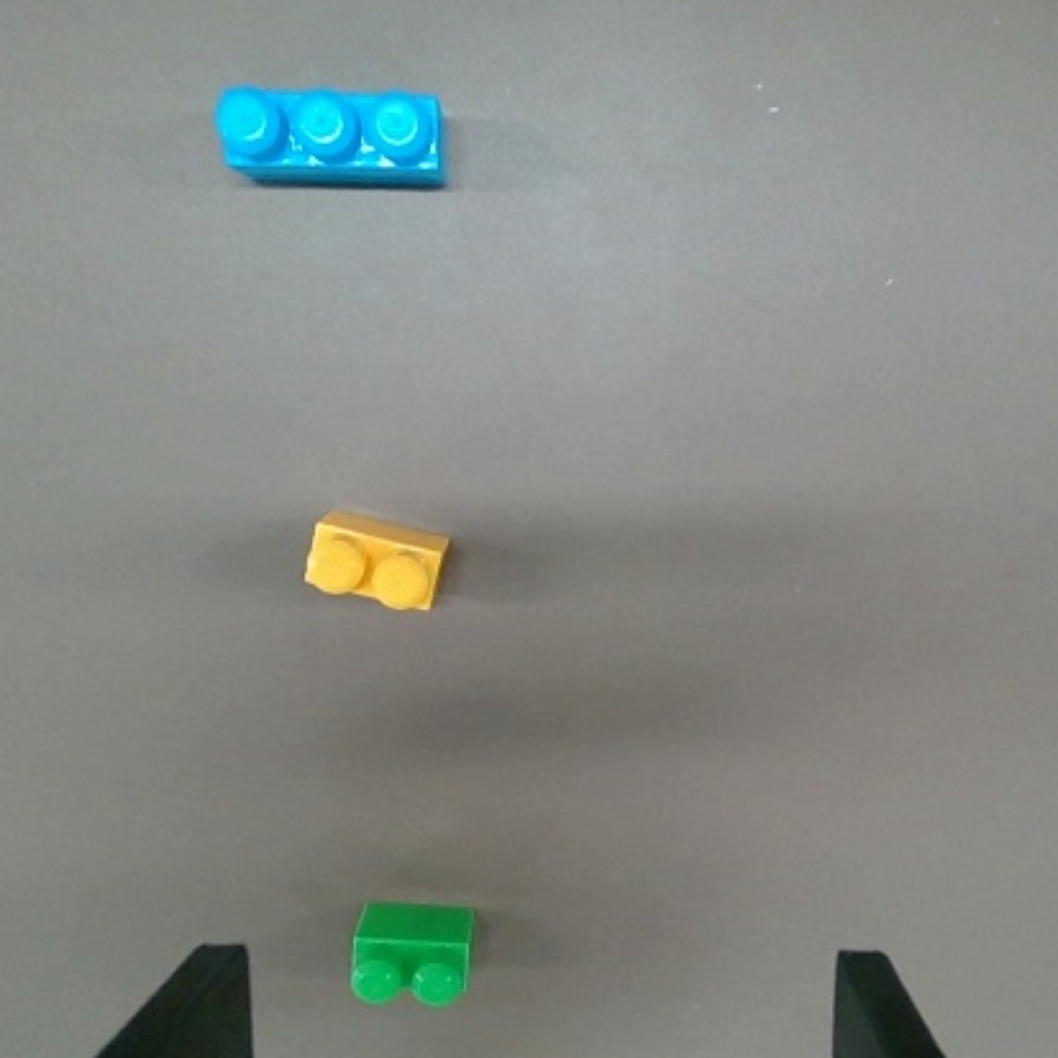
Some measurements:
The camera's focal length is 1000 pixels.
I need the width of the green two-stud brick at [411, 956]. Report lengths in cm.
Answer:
6.4cm or so.
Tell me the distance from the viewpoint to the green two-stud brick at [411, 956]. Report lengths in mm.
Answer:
The green two-stud brick at [411, 956] sits about 536mm away.
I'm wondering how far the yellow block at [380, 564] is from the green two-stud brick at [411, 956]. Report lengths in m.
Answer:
Roughly 0.219m in a straight line.
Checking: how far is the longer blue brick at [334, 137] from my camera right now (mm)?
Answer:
It's about 433mm away.
